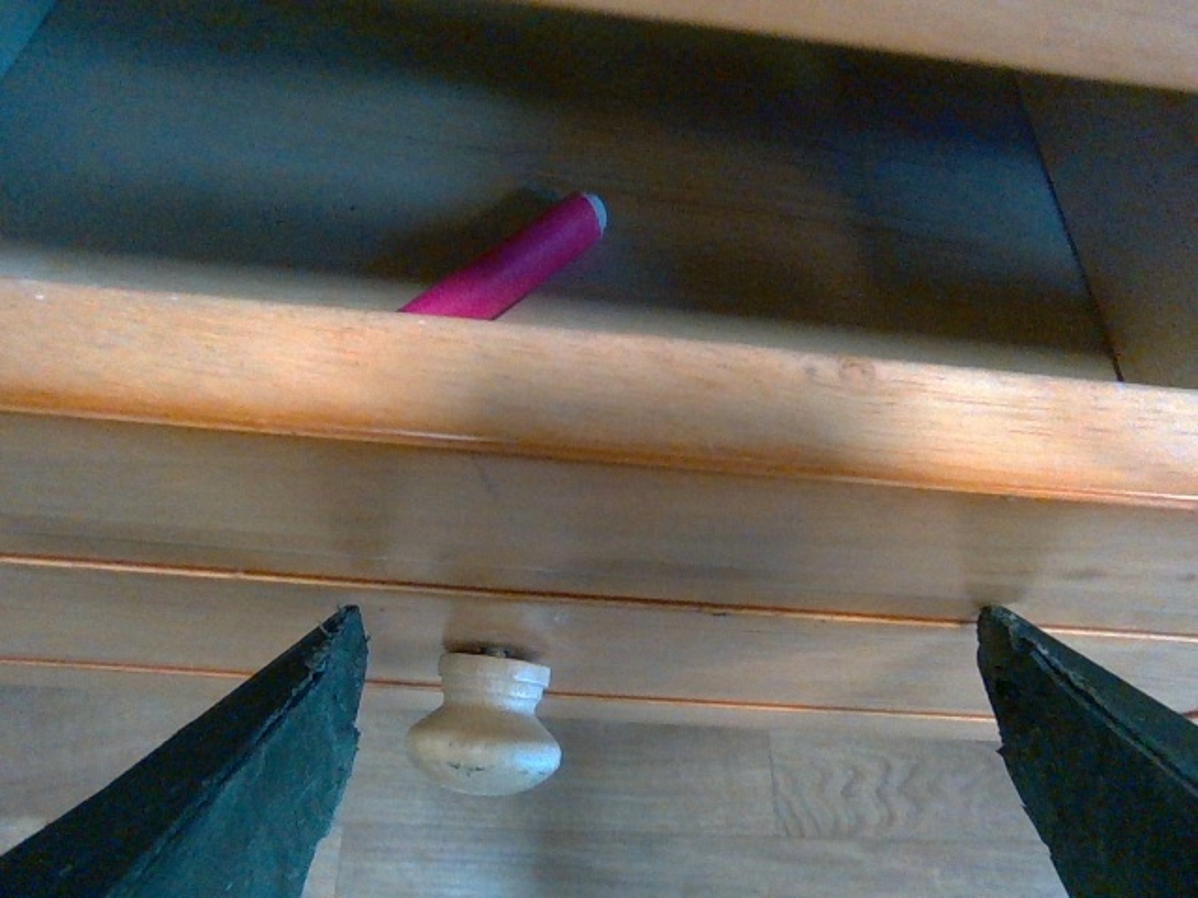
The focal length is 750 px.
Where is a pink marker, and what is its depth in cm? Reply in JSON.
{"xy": [510, 260], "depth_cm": 18.7}
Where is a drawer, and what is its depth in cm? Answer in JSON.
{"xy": [599, 401], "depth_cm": 6.6}
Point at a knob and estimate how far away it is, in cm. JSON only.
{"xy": [485, 723], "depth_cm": 10.8}
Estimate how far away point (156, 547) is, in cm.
8.9
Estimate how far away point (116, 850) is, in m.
0.060
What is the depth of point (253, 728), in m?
0.074
